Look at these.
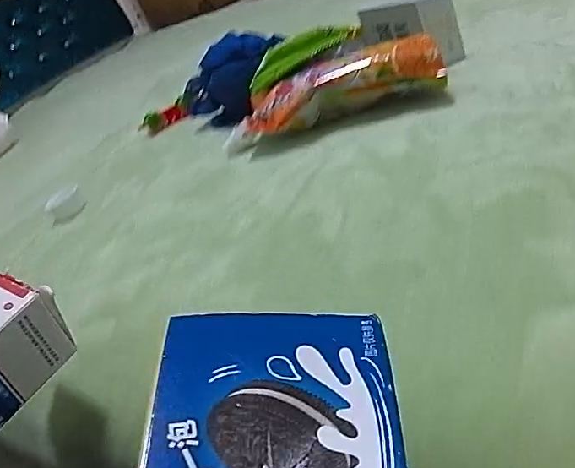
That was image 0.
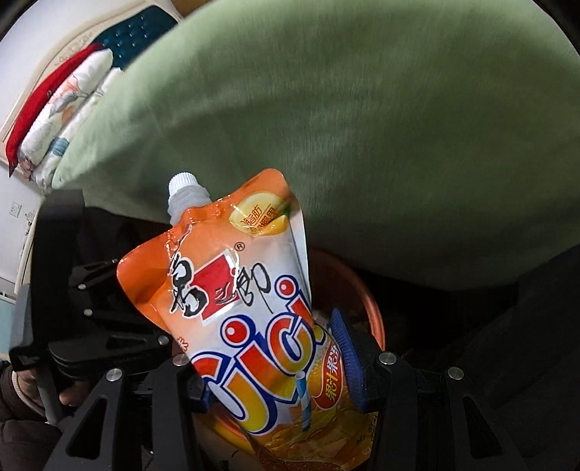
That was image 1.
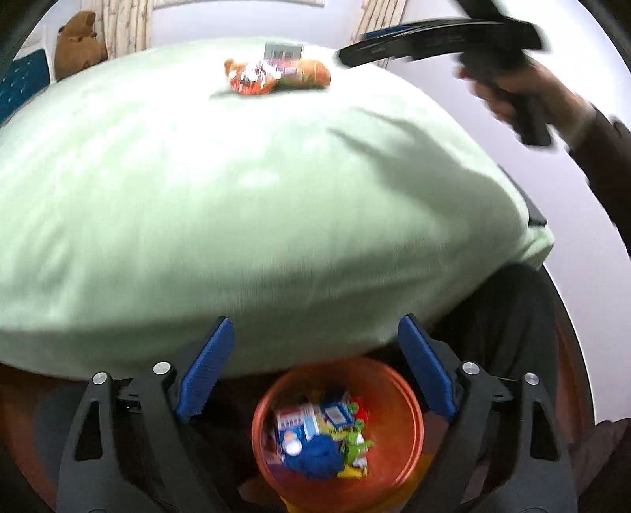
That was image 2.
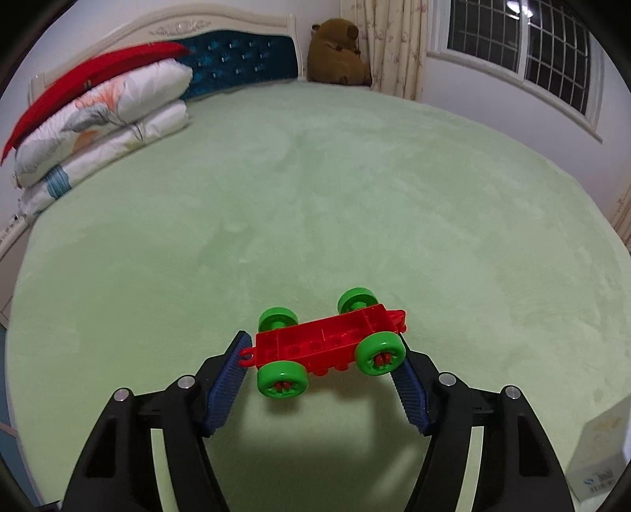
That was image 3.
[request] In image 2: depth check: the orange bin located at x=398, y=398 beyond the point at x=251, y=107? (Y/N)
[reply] Y
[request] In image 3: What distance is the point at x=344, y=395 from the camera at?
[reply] Measured from the camera, the point at x=344, y=395 is 122 mm away.
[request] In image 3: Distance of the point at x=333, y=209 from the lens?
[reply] The picture puts the point at x=333, y=209 at a depth of 241 mm.
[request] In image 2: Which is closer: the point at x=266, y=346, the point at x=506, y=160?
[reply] Between the point at x=266, y=346 and the point at x=506, y=160, the one more in the foreground is the point at x=266, y=346.
